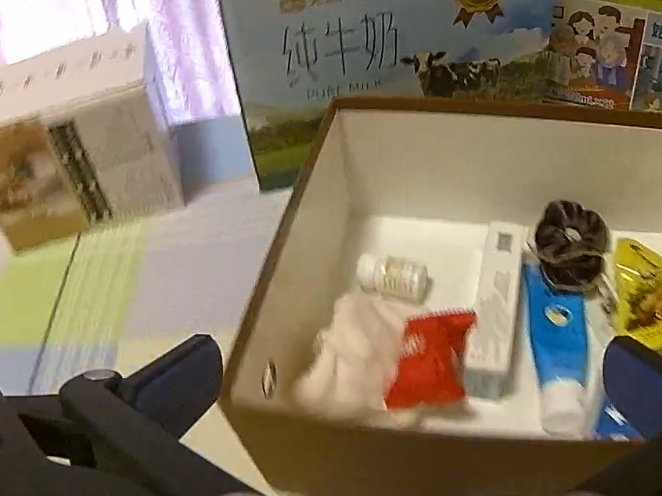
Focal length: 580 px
Of the white cloth and the blue tube, which has the smaller depth?
[a] the white cloth [b] the blue tube
-> [a]
Of the small bottle and the open brown box, which has the smaller depth?
[a] the small bottle [b] the open brown box
-> [b]
Of the red packet and the white carton at pixel (70, 148), which has the smaller depth?
[a] the red packet [b] the white carton
-> [a]
width of the red packet?
[a] 3.9 centimetres [b] 6.4 centimetres
-> [a]
Distance of the checked tablecloth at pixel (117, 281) from the lens?
[a] 78.8 centimetres [b] 43.5 centimetres
-> [b]
What depth does the camera see the dark scrunchie at?
[a] 40.0 centimetres [b] 22.4 centimetres
-> [a]
